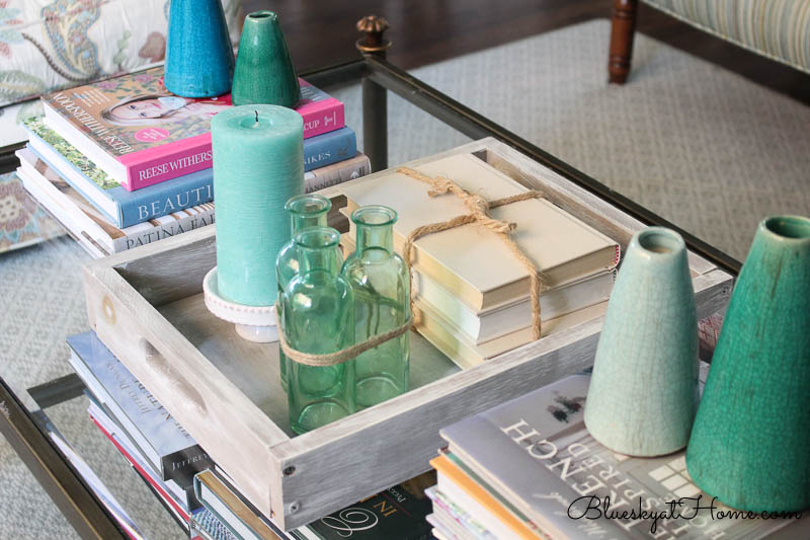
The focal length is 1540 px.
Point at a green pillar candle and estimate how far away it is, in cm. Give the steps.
Position in the image: (253, 196)
Edge pixels: (245, 303), (261, 106)
Apparent size = √((261 − 245)² + (303 − 106)²) = 198 px
Actual size ≈ 14.6 cm
Distance = focal length × actual size ÷ apparent size = 1540 × 14.6 ÷ 198 = 113.6 cm
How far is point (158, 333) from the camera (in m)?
1.145
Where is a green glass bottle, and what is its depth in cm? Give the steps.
Position in the image: (319, 332)
Edge pixels: (317, 227), (319, 426)
Apparent size = √((319 − 317)² + (426 − 227)²) = 199 px
Actual size ≈ 13.9 cm
Distance = focal length × actual size ÷ apparent size = 1540 × 13.9 ÷ 199 = 107.6 cm
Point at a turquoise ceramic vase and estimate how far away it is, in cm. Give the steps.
Position in the image: (647, 351)
Edge pixels: (635, 454), (659, 227)
Apparent size = √((659 − 635)² + (454 − 227)²) = 228 px
Actual size ≈ 14.2 cm
Distance = focal length × actual size ÷ apparent size = 1540 × 14.2 ÷ 228 = 95.9 cm
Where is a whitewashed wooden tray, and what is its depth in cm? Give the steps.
Position in the image: (257, 402)
Edge pixels: (146, 382), (723, 306)
Apparent size = √((723 − 146)² + (382 − 306)²) = 582 px
Actual size ≈ 42.3 cm
Distance = focal length × actual size ÷ apparent size = 1540 × 42.3 ÷ 582 = 111.9 cm
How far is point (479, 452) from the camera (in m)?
0.962
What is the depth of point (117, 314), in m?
1.206
